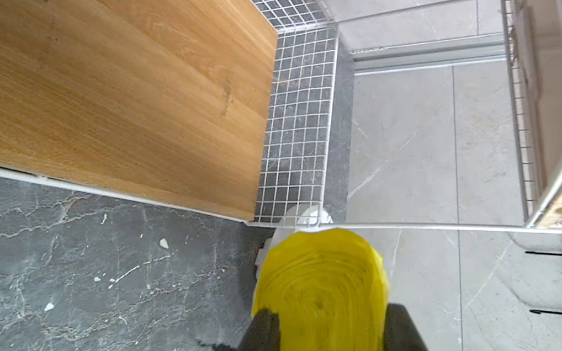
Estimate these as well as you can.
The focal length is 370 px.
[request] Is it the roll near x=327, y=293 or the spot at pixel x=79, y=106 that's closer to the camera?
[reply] The roll near x=327, y=293, by the look of it.
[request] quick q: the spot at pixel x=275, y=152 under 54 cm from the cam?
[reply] Yes
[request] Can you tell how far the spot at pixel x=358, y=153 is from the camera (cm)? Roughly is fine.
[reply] About 70 cm from the camera.
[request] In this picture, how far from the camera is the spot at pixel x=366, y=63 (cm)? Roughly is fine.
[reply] About 70 cm.
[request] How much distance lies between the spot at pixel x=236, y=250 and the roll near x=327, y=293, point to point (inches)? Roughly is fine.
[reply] They're about 11 in apart.
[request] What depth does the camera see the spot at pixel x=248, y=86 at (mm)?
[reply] 350 mm.
